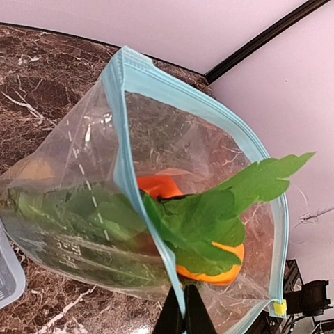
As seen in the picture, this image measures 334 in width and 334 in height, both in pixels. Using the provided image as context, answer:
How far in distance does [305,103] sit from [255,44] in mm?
266

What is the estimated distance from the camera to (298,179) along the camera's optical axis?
26.60 inches

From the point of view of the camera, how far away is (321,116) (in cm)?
60.8

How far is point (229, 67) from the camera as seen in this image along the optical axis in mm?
795

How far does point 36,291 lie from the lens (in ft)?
0.722

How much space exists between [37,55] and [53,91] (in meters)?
0.087

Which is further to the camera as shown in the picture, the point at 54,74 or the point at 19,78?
the point at 54,74

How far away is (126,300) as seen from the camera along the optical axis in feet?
0.943

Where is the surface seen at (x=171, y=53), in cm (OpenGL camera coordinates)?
(1.1, 33.8, -66.1)

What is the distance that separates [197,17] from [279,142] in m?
0.459

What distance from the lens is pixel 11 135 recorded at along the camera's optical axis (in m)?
0.276

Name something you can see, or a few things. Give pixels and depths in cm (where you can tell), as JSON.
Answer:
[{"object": "yellow slider", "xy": [280, 307]}, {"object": "teal zipper strip", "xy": [129, 182], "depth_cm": 6.2}]

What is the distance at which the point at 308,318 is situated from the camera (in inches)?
23.58

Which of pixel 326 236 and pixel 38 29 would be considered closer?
pixel 38 29

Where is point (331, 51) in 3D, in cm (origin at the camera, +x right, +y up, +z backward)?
(50.3, 35.9, -55.3)

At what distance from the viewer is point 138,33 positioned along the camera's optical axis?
53.7 cm

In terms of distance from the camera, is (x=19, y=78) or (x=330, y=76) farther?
(x=330, y=76)

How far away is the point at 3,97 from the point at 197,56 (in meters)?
0.601
